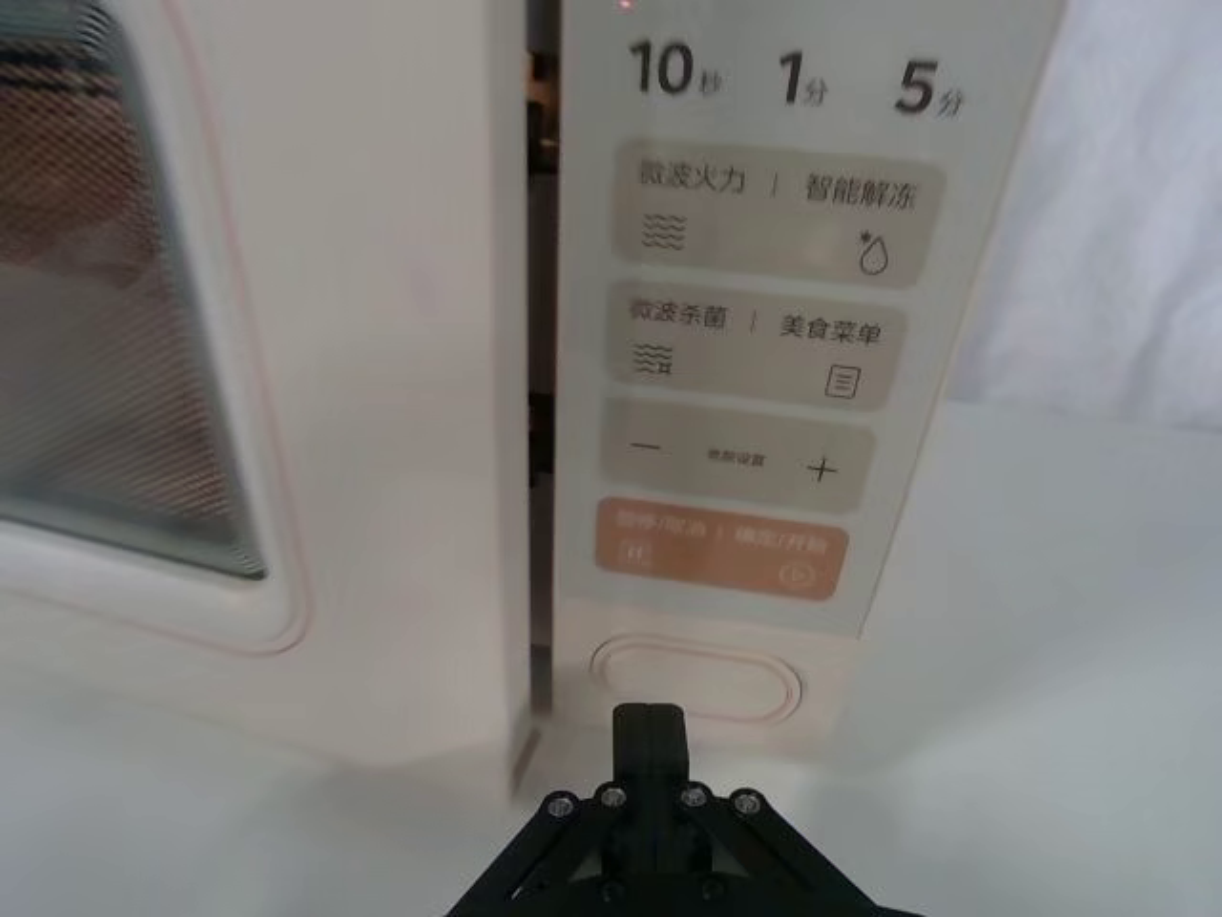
At its longest, the orange rectangular key measures roughly 58 millimeters.
In this image, the depth of the wide cream-white pill-shaped button is roughly 204 millimeters.
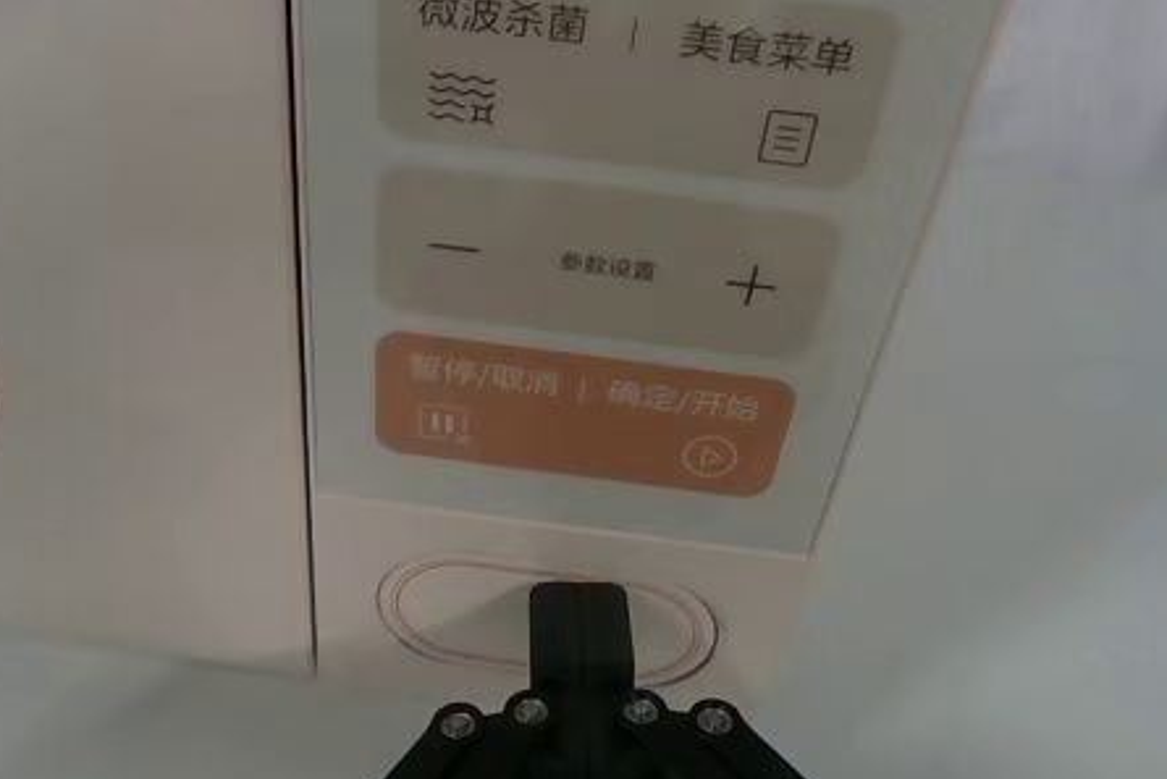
At its longest, the orange key measures roughly 58 millimeters.
In this image, the depth of the orange key is roughly 147 millimeters.
